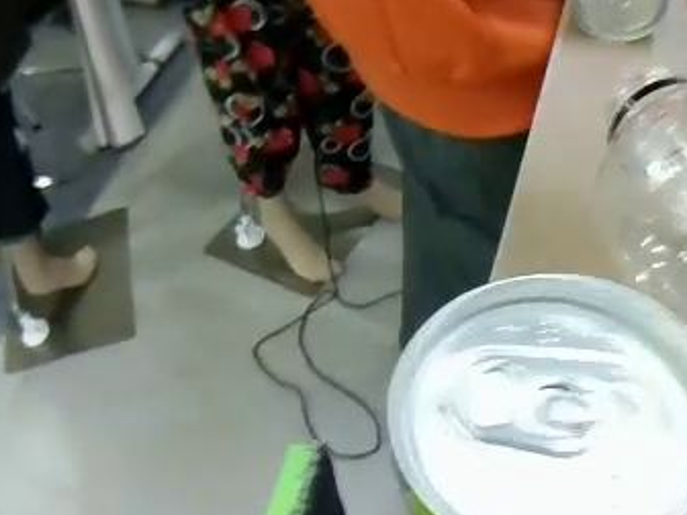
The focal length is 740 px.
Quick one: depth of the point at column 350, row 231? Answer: 151 centimeters.
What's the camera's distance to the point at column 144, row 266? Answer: 153 centimeters.
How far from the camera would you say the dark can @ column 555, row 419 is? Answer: 11 centimeters.
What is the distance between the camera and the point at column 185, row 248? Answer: 154 centimeters.
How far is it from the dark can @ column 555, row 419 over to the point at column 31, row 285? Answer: 148 centimeters.
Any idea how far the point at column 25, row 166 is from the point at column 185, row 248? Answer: 41 centimeters.
